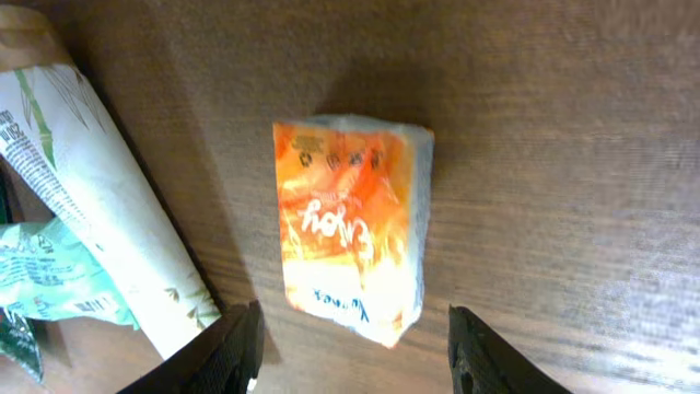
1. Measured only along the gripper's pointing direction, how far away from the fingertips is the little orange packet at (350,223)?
Along the tool axis, the little orange packet at (350,223) sits beyond the tool tip by 1.0 inches.
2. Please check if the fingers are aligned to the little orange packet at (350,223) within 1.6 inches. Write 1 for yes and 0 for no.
1
